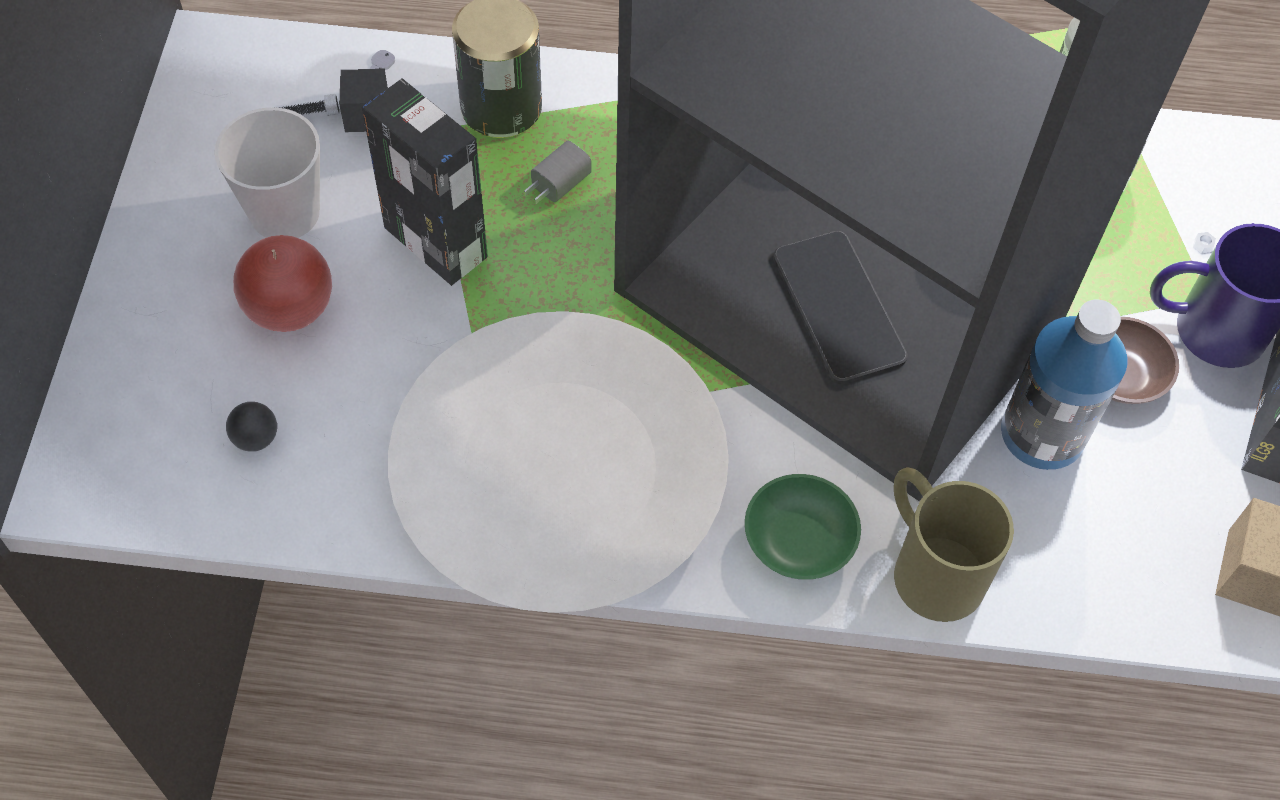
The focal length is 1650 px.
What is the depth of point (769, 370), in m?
1.354
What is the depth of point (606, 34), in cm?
258.4
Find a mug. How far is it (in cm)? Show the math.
Pixel: (955, 537)
Edge pixels: (954, 481), (954, 620)
Span in the image = 620 - 481 = 139 px
True span ~ 11.0 cm
Depth = focal length * true span / span in the image = 1650 * 11.0 / 139 = 130.6 cm
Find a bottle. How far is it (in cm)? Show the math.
Pixel: (1065, 387)
Edge pixels: (1026, 362), (1108, 403)
Span in the image = sqrt((1108 - 1026)**2 + (403 - 362)**2) = 92 px
True span ~ 6.8 cm
Depth = focal length * true span / span in the image = 1650 * 6.8 / 92 = 122.0 cm
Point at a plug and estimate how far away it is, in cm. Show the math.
Pixel: (560, 172)
Edge pixels: (538, 190), (584, 152)
Span in the image = sqrt((584 - 538)**2 + (190 - 152)**2) = 60 px
True span ~ 5.2 cm
Depth = focal length * true span / span in the image = 1650 * 5.2 / 60 = 143.0 cm
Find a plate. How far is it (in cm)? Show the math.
Pixel: (558, 461)
Edge pixels: (389, 445), (726, 478)
Span in the image = sqrt((726 - 389)**2 + (478 - 445)**2) = 339 px
True span ~ 26.6 cm
Depth = focal length * true span / span in the image = 1650 * 26.6 / 339 = 129.5 cm
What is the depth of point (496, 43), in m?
1.394
